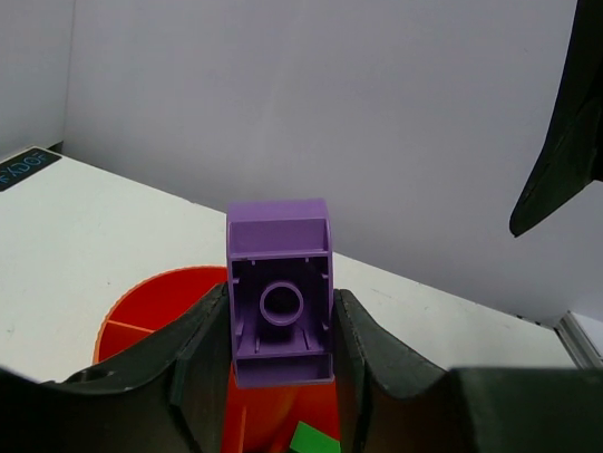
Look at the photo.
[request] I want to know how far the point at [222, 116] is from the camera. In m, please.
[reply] Roughly 0.543 meters
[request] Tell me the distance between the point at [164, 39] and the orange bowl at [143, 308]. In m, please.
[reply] Roughly 0.372 meters
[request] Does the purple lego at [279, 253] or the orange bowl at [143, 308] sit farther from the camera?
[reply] The orange bowl
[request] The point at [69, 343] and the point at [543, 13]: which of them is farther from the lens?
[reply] The point at [543, 13]
